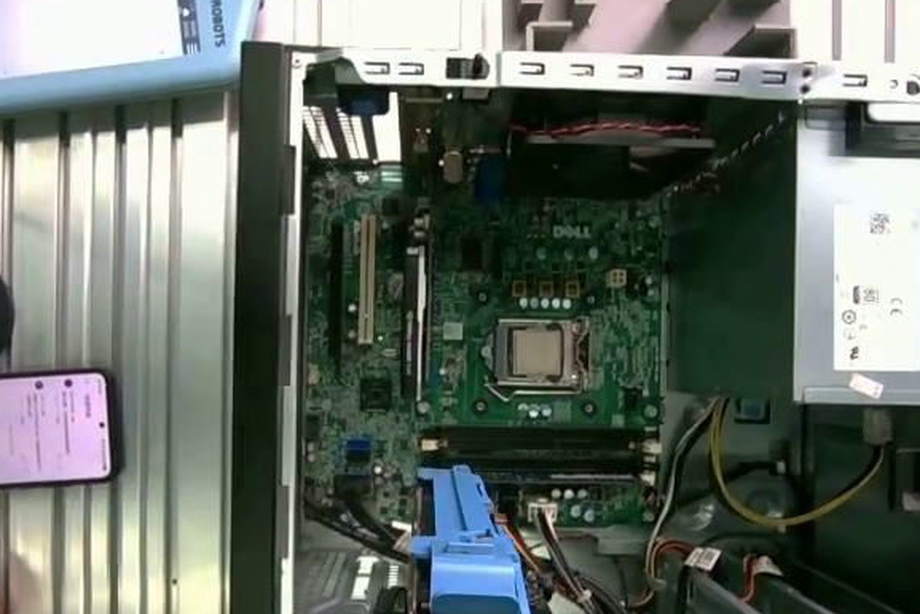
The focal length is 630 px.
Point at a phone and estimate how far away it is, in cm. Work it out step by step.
Location: (7, 431)
Edge pixels: (12, 375), (17, 485)
Span in the image = √((17 − 12)² + (485 − 375)²) = 110 px
Actual span ≈ 7.6 cm
Depth = focal length × actual span ÷ span in the image = 630 × 7.6 ÷ 110 = 43.5 cm
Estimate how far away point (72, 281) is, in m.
0.446
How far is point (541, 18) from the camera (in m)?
0.438
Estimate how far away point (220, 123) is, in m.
0.444
